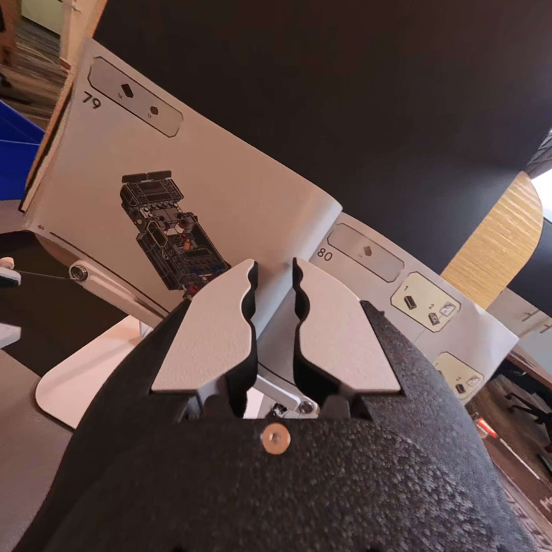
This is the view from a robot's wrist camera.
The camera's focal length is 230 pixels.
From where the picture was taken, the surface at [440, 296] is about 16.8 cm away.
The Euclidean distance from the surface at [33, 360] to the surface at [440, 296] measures 38.4 cm.
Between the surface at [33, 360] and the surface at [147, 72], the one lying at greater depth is the surface at [33, 360].
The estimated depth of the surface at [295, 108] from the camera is 15.1 cm.
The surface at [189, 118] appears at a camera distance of 14.6 cm.
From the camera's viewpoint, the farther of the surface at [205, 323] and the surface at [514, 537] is the surface at [205, 323].
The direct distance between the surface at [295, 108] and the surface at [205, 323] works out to 14.8 cm.
